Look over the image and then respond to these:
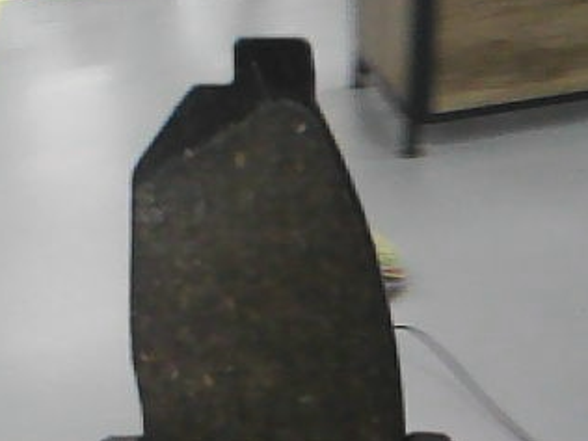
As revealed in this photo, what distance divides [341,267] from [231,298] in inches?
0.62

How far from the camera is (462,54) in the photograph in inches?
103.96

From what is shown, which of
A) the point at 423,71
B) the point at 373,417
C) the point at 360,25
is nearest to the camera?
the point at 373,417

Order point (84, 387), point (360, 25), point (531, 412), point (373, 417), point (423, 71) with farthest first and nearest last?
point (360, 25), point (423, 71), point (84, 387), point (531, 412), point (373, 417)

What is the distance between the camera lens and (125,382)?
6.059ft

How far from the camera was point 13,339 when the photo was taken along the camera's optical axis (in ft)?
6.62

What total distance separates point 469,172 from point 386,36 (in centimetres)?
51.6

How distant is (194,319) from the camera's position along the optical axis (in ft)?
0.41

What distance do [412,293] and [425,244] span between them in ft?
0.74

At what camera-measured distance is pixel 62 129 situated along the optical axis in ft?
10.27

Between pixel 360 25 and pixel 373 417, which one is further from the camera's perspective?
pixel 360 25

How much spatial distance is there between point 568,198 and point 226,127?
95.73 inches

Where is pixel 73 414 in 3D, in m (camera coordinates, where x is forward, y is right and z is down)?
(1.776, -0.432, 0.380)

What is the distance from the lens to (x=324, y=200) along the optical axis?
12.6 cm

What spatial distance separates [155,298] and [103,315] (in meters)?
2.00

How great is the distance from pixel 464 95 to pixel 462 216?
1.556ft

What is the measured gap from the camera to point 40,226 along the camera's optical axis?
2.50 meters

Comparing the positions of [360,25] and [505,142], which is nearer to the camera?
[505,142]

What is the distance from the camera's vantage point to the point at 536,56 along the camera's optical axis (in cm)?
269.4

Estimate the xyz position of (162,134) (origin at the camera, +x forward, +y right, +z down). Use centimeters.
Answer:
(13.2, -1.9, -1.2)

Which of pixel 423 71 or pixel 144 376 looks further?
pixel 423 71

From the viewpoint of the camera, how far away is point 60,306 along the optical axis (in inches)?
83.74

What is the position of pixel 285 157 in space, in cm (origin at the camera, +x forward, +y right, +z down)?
(12.7, -0.1, -0.9)
